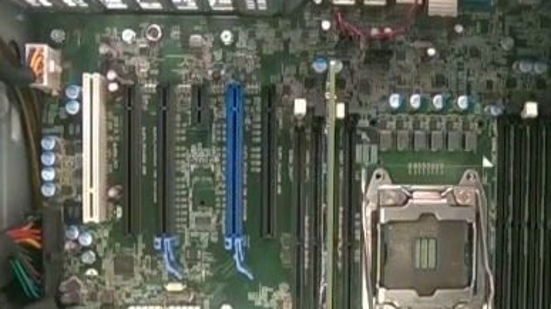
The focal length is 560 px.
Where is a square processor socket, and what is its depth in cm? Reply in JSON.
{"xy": [426, 275], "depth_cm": 34.1}
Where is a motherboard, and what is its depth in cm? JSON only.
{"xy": [274, 184], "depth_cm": 33.7}
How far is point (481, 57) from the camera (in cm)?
34.2
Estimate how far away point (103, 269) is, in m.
0.336
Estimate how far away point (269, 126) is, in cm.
33.4
